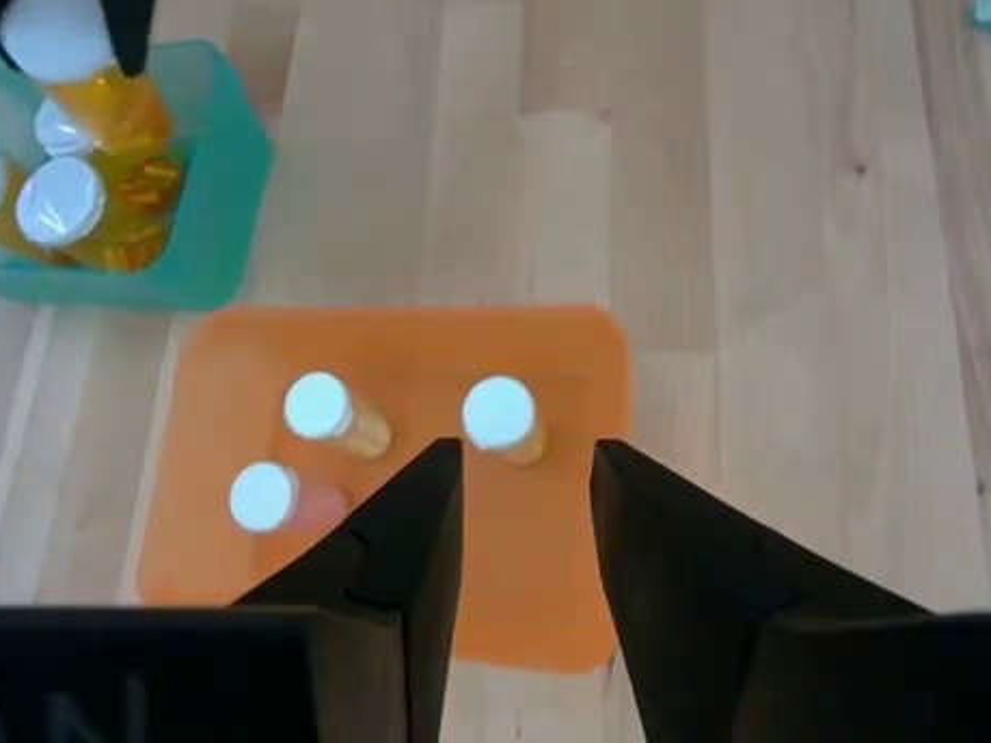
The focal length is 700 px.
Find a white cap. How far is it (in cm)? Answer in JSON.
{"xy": [59, 206], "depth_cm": 33.9}
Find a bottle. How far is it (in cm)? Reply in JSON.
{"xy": [329, 417], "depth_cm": 27.4}
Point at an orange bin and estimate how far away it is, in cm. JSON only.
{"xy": [409, 355], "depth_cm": 31.5}
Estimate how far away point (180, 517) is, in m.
0.30
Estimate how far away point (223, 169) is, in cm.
35.3
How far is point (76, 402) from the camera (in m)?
0.39
